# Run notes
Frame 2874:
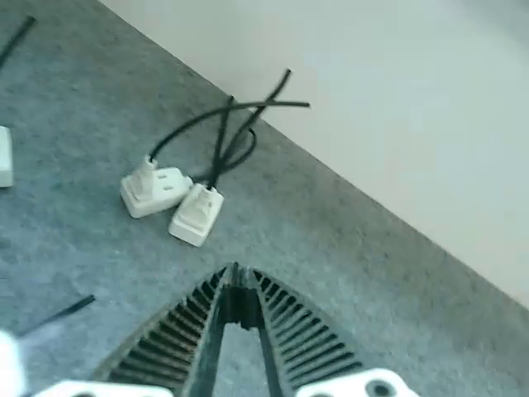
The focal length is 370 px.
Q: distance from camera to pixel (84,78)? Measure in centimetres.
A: 36.3 cm
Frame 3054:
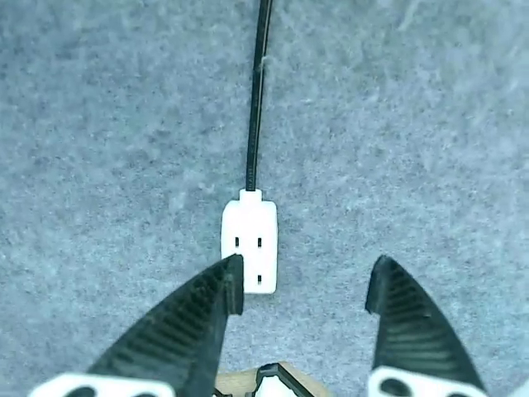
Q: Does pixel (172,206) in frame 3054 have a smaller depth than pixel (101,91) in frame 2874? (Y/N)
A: Y
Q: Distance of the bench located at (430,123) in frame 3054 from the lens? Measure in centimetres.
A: 18.4 cm
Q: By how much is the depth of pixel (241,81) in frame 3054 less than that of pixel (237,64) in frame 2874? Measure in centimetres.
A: 21.5 cm
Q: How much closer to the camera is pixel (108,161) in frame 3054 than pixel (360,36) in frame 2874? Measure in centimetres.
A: 11.7 cm
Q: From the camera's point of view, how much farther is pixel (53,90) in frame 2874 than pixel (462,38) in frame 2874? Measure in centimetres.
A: 5.4 cm
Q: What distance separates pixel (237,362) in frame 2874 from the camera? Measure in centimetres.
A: 27.7 cm
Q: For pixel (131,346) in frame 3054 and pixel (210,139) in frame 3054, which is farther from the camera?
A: Pixel (210,139) in frame 3054
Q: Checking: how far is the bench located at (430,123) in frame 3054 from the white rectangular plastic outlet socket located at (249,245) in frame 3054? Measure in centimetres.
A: 11.0 cm
